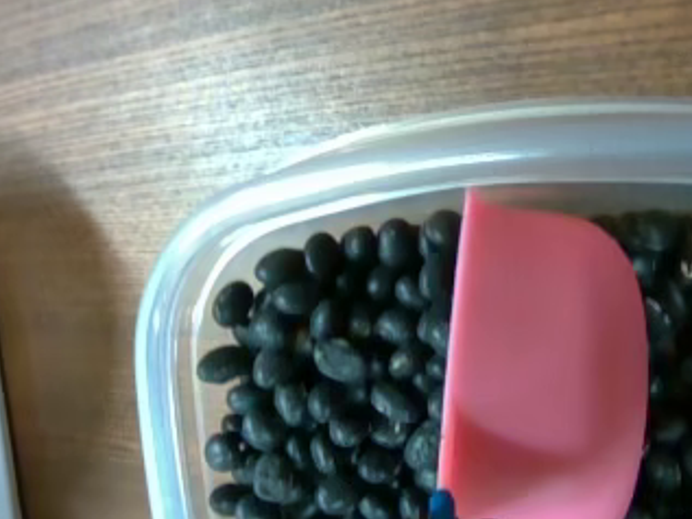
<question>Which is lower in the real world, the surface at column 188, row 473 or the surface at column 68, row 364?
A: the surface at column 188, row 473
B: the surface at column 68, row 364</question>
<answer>B: the surface at column 68, row 364</answer>
